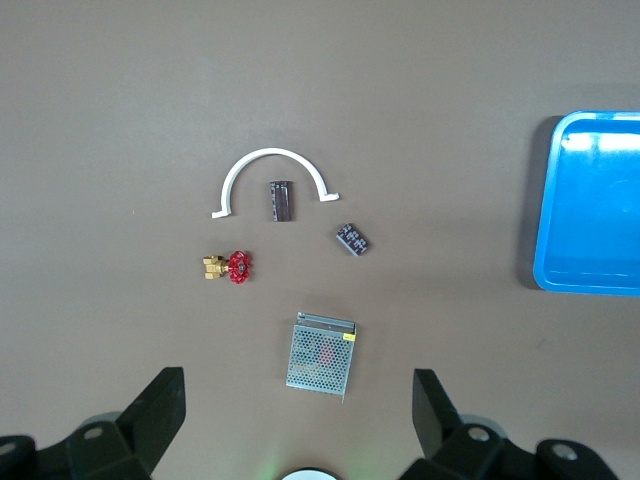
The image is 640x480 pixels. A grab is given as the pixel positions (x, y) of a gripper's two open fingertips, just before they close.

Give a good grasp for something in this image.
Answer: [[268, 201], [296, 200]]

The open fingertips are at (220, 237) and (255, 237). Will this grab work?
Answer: No

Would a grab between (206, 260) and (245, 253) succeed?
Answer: No

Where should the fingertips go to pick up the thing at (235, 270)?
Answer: [[223, 244], [252, 291]]

